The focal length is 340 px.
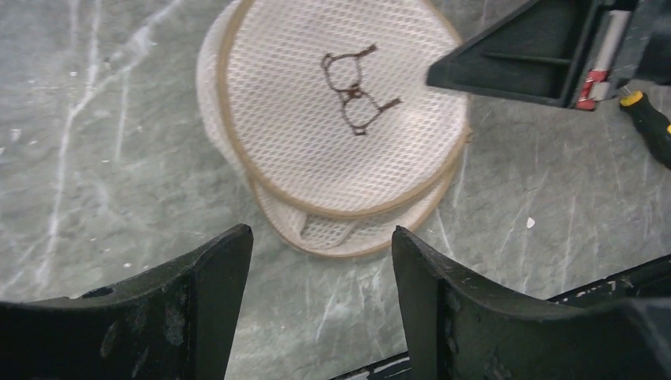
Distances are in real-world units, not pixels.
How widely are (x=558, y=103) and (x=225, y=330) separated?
0.685 ft

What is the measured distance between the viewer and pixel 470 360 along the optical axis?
6.5 centimetres

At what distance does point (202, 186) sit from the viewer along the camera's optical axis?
0.764 ft

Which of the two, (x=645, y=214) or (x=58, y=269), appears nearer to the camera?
(x=58, y=269)

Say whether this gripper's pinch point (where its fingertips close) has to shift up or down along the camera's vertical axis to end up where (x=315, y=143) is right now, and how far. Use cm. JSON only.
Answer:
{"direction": "up", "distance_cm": 4.8}

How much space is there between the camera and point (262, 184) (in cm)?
21.3

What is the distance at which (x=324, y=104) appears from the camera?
21.3 cm

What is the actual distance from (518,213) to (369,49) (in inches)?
7.91

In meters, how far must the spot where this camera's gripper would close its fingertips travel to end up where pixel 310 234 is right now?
0.09

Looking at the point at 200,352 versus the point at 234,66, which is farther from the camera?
the point at 234,66

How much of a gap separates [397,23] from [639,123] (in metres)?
0.29

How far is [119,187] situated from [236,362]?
0.14 meters

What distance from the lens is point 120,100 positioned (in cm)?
22.0

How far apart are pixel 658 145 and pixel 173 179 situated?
44.4 centimetres

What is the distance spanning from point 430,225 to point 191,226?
7.18 inches

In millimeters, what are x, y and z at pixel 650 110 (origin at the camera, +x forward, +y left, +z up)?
(328, -306, 79)

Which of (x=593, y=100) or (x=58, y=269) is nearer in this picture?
(x=593, y=100)

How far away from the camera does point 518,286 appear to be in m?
0.30

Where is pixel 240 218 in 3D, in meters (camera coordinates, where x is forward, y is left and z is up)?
(0.239, 0.066, -0.019)

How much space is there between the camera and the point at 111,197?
0.715 ft

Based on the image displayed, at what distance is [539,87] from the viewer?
20.4 cm

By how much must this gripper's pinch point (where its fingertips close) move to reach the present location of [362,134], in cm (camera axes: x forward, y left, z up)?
(7.4, -2.5, 5.5)

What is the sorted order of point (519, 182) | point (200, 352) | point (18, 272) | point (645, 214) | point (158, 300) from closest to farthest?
point (158, 300), point (200, 352), point (18, 272), point (519, 182), point (645, 214)

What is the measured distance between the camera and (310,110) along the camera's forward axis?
0.695 ft

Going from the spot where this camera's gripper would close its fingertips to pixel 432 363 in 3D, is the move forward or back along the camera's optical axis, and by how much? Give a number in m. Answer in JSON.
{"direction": "back", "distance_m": 0.061}

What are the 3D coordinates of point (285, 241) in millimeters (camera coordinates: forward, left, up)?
(240, 35, -34)

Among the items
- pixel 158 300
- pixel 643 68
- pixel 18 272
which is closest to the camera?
pixel 158 300
